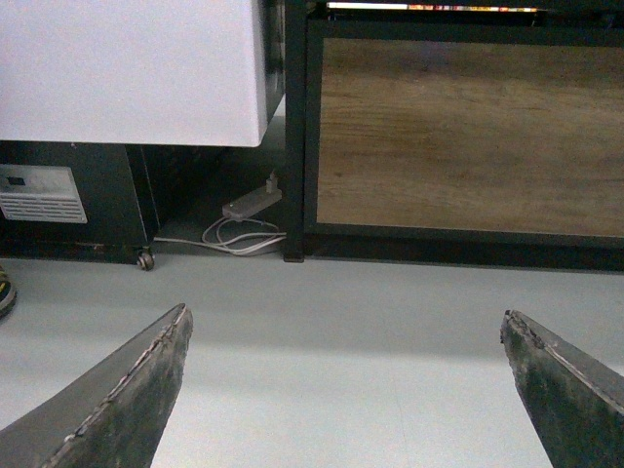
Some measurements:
The spot at pixel (587, 223) sits 914 mm from the camera.
The spot at pixel (128, 405) sits 71 mm from the camera.
The spot at pixel (418, 58) sits 753 mm from the camera.
The spot at pixel (551, 222) sits 917 mm from the camera.
The spot at pixel (355, 149) sits 865 mm from the camera.
The spot at pixel (94, 431) sits 63 mm from the camera.
From the lens, the spot at pixel (402, 123) is about 824 mm away.
In the real scene, the spot at pixel (418, 58) and the spot at pixel (402, 123) are separated by 128 mm, point to point.
